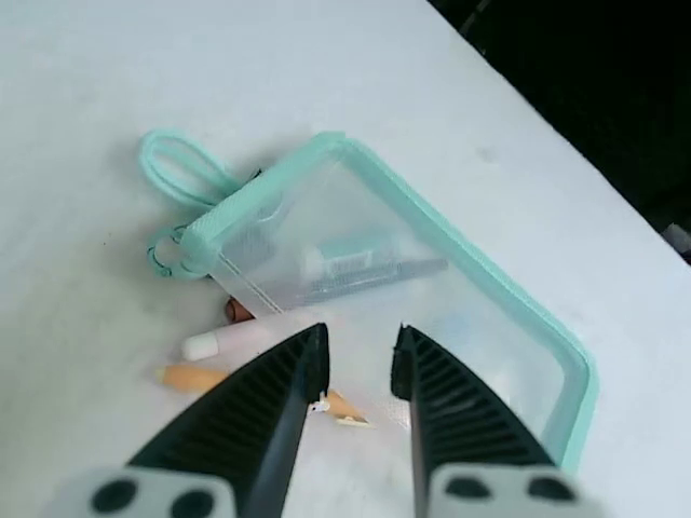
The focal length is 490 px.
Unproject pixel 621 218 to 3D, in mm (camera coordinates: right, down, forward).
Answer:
(222, -34, 409)

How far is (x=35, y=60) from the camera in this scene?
0.264m

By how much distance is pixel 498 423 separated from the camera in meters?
0.094

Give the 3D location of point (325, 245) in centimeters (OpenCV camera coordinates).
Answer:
(-1.8, -0.8, 28.2)

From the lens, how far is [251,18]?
34.6cm

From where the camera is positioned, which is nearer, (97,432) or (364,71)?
(97,432)

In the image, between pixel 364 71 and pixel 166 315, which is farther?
pixel 364 71

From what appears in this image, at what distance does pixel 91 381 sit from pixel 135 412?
0.023 m

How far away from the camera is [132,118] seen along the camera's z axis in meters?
0.272

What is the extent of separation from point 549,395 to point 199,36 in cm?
31.8

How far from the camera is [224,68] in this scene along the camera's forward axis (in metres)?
0.315

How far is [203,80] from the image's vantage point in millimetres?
304

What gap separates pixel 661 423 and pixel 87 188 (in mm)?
375

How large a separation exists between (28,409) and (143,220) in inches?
3.87

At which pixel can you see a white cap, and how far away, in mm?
(202, 346), 228 mm

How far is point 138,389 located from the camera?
21.2 centimetres

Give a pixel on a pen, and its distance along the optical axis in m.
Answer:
(367, 275), 0.283 m

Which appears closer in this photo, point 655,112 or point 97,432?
point 97,432

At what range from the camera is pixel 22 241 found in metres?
0.221
